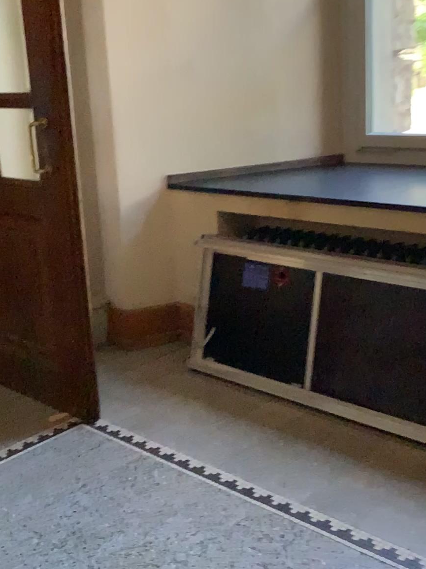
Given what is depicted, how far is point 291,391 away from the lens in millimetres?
3608

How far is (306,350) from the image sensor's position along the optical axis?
361 cm

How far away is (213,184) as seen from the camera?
414 cm

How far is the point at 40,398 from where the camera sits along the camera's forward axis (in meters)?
3.71

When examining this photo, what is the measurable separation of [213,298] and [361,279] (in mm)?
829

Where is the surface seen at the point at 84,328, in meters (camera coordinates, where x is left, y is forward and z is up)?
(0.56, 3.42, -0.19)

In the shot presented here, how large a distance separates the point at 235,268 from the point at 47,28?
146 centimetres

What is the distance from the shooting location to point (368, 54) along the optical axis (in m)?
4.36

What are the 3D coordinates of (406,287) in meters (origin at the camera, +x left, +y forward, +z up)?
(-0.78, 3.25, -0.01)

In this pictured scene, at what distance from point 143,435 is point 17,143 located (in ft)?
5.05

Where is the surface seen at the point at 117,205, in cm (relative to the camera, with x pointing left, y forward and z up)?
(51, 422, 42)

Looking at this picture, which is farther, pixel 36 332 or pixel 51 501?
pixel 36 332

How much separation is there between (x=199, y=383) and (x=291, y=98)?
172 cm

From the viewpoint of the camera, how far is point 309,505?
9.10 feet

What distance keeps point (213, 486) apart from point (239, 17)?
8.23ft

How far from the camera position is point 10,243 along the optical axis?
365 centimetres

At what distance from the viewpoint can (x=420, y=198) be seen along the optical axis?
358 cm

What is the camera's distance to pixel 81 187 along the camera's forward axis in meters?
4.24

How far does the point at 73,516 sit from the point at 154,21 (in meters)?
2.49
